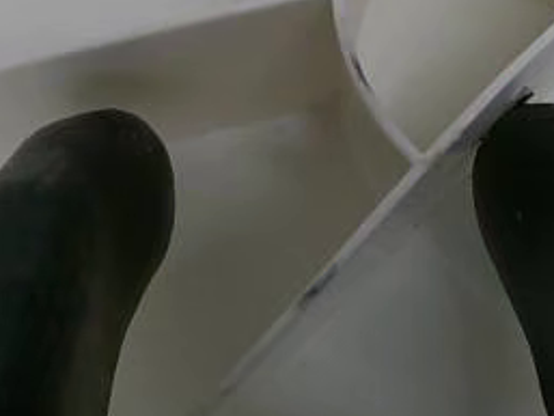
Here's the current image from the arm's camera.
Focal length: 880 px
(1) For this image, determine the depth of the surface at (270, 29). (in centimetres) Answer in JSON.
Solution: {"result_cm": 10.0}
(2) Not the pixel distance, the real one: how far is the surface at (509, 132) from the surface at (48, 139) in centimetres? Answer in JSON.
Solution: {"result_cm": 4.7}
(3) From the camera, how far is the surface at (14, 212) in centimetres? Answer in JSON.
Solution: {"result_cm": 7.1}
(4) Estimate how far from the lens the surface at (509, 132) is. (in centimetres) Answer in JSON.
Solution: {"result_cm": 9.0}
(5) Does the surface at (537, 136) fall at a range of less than 5 centimeters from the camera? Answer in JSON.
Solution: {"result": false}
(6) Judging from the image, how far is the surface at (5, 266) from the surface at (14, 212) in centimetres? Answer in JSON.
Solution: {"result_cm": 0.7}
(7) distance camera the surface at (253, 61)
(in centimetres) Answer in JSON.
Solution: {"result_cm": 10.5}
